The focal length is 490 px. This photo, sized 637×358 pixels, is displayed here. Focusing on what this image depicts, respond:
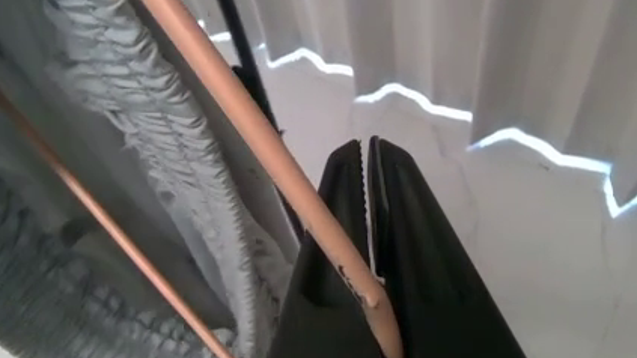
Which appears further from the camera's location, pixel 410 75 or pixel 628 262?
pixel 410 75

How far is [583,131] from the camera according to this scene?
1.247m

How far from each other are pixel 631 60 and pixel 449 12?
17.22 inches

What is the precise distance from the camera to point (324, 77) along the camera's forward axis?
1713mm

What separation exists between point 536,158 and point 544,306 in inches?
17.06

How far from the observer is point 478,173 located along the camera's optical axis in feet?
4.539

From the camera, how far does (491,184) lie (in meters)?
1.357

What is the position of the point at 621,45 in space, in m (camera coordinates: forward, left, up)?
(1.014, -0.650, 0.287)

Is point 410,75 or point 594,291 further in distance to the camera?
point 410,75

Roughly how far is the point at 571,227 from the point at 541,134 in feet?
0.915

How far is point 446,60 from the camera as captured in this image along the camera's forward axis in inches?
53.83

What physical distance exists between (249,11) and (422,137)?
2.503 ft

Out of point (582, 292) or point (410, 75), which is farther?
point (410, 75)

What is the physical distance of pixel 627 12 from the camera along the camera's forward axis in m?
0.950

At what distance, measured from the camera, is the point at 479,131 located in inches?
55.37

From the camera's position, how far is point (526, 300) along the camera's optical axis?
1170 millimetres

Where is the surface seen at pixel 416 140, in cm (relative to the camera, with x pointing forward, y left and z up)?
(148.3, -30.1, 12.0)

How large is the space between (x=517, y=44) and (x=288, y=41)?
85.6cm

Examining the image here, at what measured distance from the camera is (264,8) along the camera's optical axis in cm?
164.9

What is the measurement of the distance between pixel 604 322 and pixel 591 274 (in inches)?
4.65

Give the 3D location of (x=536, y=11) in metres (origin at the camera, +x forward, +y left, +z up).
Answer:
(1.093, -0.504, 0.388)
